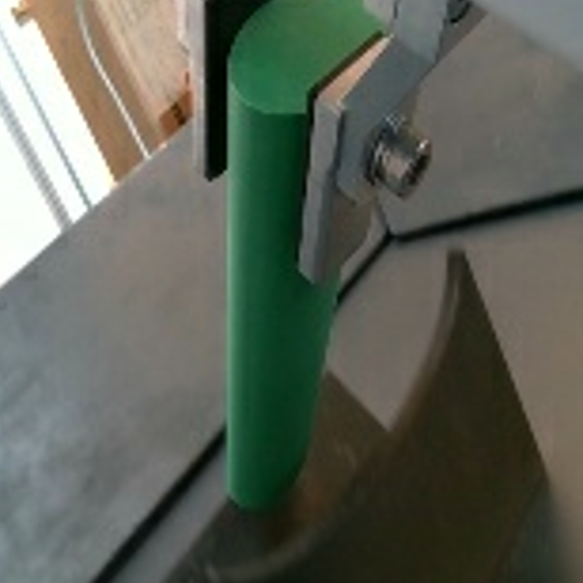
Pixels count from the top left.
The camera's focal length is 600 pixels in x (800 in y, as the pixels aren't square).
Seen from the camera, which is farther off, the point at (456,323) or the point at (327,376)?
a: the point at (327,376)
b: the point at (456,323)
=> a
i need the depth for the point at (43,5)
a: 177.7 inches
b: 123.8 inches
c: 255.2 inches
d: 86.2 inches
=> b
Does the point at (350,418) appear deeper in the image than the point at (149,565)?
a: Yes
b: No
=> b
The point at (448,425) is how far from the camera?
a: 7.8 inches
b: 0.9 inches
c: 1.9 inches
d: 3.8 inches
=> a
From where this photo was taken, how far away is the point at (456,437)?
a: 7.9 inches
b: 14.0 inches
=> a
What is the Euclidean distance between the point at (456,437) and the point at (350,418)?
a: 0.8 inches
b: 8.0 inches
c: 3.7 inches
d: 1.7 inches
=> c
